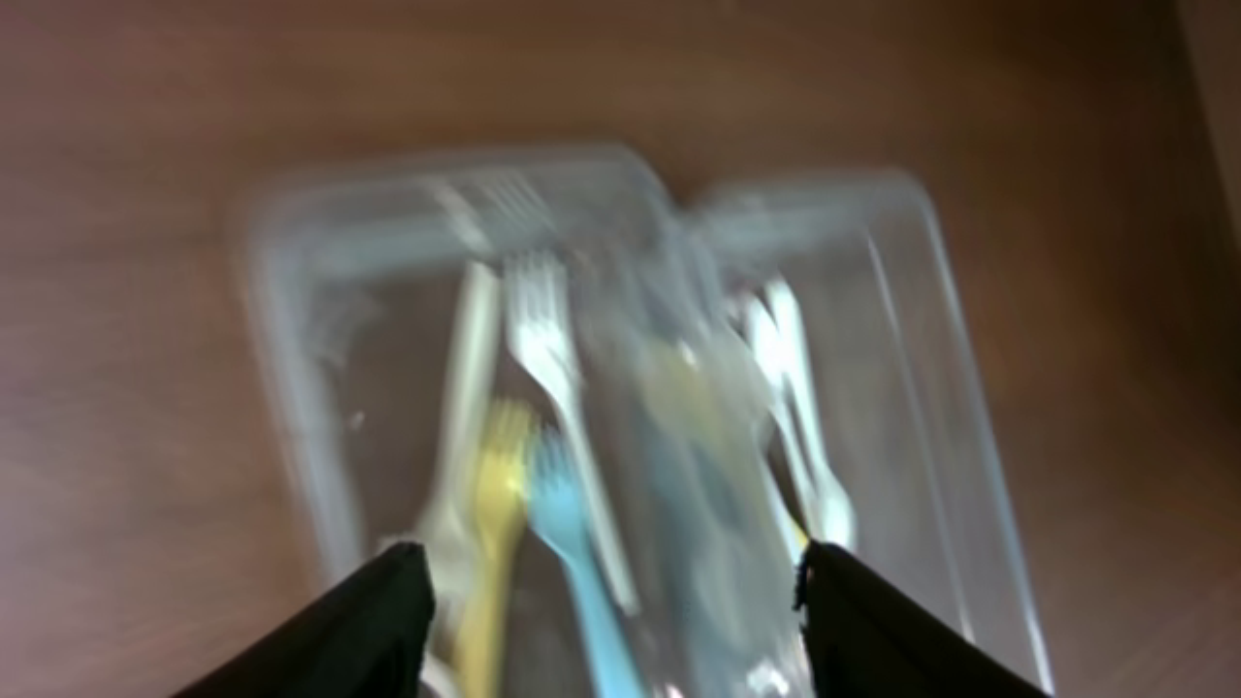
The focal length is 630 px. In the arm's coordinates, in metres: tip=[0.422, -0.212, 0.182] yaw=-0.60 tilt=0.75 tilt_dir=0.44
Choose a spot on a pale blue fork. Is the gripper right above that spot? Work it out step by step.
Pale blue fork: at (557, 501)
Where the gripper would land: (426, 497)
Offset right in the image ≈ 0.059 m
Offset up in the image ≈ -0.002 m
Image right, in the arm's axes = (cos(yaw), sin(yaw)) = (cos(-0.60), sin(-0.60)) = (0.825, -0.565)
Image up, in the arm's axes = (-sin(yaw), cos(yaw)) = (0.565, 0.825)
Move = offset right · image right + offset up · image up = 0.059 · (0.825, -0.565) + (-0.002) · (0.565, 0.825) = (0.048, -0.035) m
Goal = tip + move = (0.422, -0.212) + (0.048, -0.035) = (0.470, -0.247) m
Length of the move = √(0.048² + (-0.035)²) = 0.059 m
Lined up (within 0.02 m)? 0.059 ≥ 0.02, so no
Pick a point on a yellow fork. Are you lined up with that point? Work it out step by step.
Yellow fork: at (510, 417)
Where the gripper would land: (426, 497)
Offset right in the image ≈ 0.035 m
Offset up in the image ≈ 0.036 m
Image right, in the arm's axes = (cos(yaw), sin(yaw)) = (cos(-0.60), sin(-0.60)) = (0.825, -0.565)
Image up, in the arm's axes = (-sin(yaw), cos(yaw)) = (0.565, 0.825)
Move = offset right · image right + offset up · image up = 0.035 · (0.825, -0.565) + 0.036 · (0.565, 0.825) = (0.049, 0.010) m
Goal = tip + move = (0.422, -0.212) + (0.049, 0.010) = (0.471, -0.202) m
Length of the move = √(0.049² + 0.010²) = 0.050 m
Lined up (within 0.02 m)? 0.050 ≥ 0.02, so no
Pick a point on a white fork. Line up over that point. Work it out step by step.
White fork: at (540, 336)
Where the gripper would land: (426, 497)
Offset right in the image ≈ 0.047 m
Offset up in the image ≈ 0.075 m
Image right, in the arm's axes = (cos(yaw), sin(yaw)) = (cos(-0.60), sin(-0.60)) = (0.825, -0.565)
Image up, in the arm's axes = (-sin(yaw), cos(yaw)) = (0.565, 0.825)
Move = offset right · image right + offset up · image up = 0.047 · (0.825, -0.565) + 0.075 · (0.565, 0.825) = (0.081, 0.035) m
Goal = tip + move = (0.422, -0.212) + (0.081, 0.035) = (0.503, -0.177) m
Length of the move = √(0.081² + 0.035²) = 0.088 m
Lined up already (within 0.02 m)? 0.088 ≥ 0.02, so no
